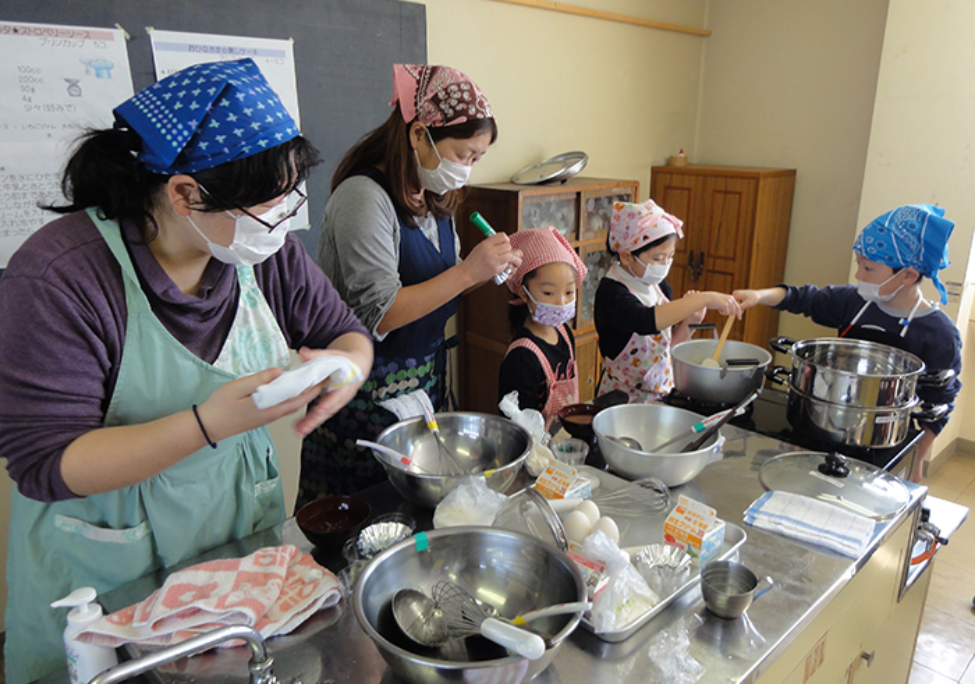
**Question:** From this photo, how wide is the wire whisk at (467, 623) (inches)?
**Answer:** 2.2 inches or so.

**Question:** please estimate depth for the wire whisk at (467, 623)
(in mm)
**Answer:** It's about 1085 millimetres away.

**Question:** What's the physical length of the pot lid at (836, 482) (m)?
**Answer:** 0.274 metres, roughly.

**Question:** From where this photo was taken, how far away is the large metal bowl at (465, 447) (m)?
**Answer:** About 1.507 metres.

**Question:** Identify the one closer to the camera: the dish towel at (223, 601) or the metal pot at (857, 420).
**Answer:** The dish towel is closest.

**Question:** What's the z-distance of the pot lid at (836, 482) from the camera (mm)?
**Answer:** The camera is 1499 millimetres from the pot lid at (836, 482).

